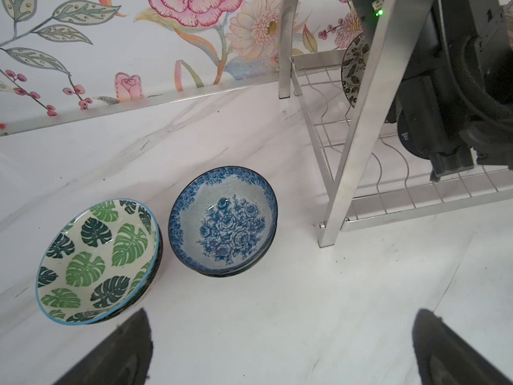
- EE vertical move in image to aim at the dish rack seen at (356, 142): up
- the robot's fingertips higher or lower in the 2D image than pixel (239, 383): higher
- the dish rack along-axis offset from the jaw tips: 110 millimetres
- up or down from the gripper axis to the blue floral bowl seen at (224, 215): down
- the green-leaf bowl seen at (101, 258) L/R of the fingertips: left
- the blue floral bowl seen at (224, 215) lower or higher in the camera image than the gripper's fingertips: higher
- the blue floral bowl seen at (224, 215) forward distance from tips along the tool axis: 213 millimetres
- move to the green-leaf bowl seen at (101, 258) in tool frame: 212 millimetres to the left, 137 millimetres down, 176 millimetres forward
